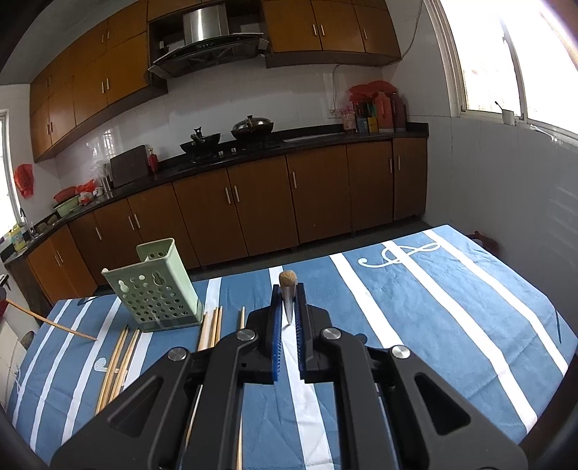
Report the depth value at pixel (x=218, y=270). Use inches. I'd estimate 62.6 in.
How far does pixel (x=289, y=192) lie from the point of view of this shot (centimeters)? 143.8 cm, roughly.
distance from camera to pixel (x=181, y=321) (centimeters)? Maybe 32.8 cm.
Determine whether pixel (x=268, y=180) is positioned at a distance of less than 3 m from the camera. yes
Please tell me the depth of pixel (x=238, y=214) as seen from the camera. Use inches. Approximately 56.9 in.
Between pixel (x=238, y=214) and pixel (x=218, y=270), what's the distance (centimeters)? About 46.5 cm.
